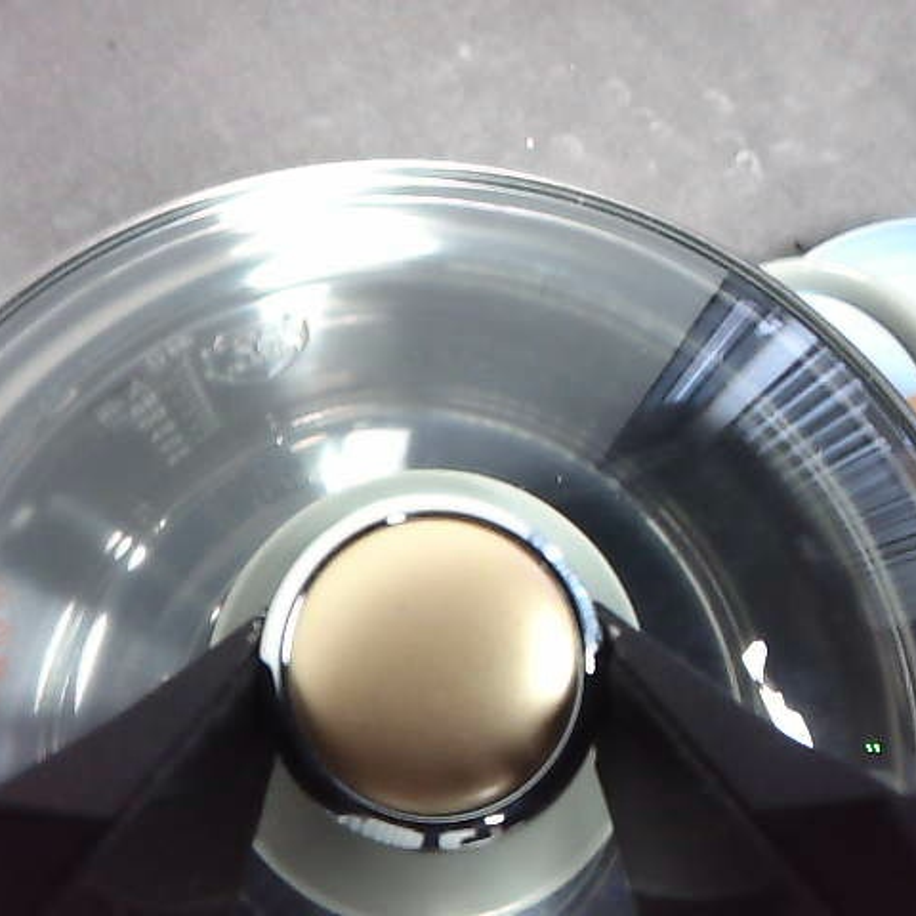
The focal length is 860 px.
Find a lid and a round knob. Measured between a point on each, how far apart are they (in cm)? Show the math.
Lid: pixel (306, 348), depth ~ 19.3 cm
Round knob: pixel (437, 663), depth ~ 10.3 cm
Gap in the image plane ~ 5.7 cm
Depth gap = 19.3 - 10.3 = 9.0 cm
Distance = sqrt(gap in the image plane**2 + depth gap**2) = sqrt(5.7**2 + 9.0**2) = 10.7 cm
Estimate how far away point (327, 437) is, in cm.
19.8
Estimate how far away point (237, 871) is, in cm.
10.5
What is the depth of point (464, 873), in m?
0.116
